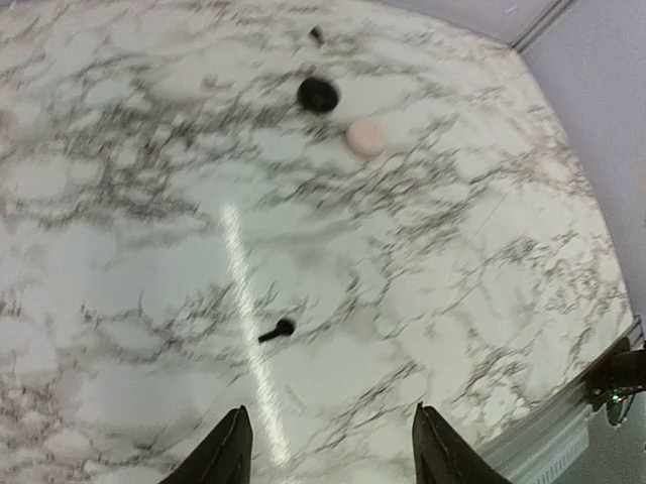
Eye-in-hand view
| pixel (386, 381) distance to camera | 30.8 centimetres. |
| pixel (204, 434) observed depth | 23.9 centimetres. |
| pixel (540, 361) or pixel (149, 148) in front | Pixel (149, 148). |
